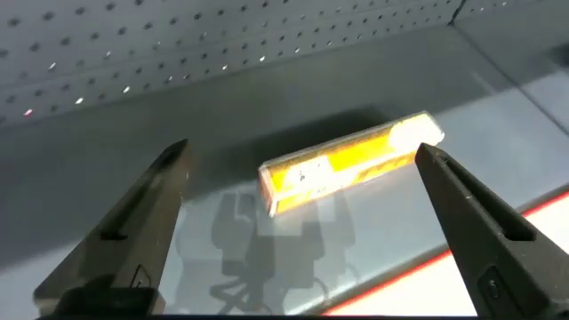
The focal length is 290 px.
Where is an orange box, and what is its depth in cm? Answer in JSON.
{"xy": [347, 170], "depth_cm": 27.3}
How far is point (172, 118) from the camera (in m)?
0.345
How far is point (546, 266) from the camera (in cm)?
7.0
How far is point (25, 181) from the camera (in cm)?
29.9
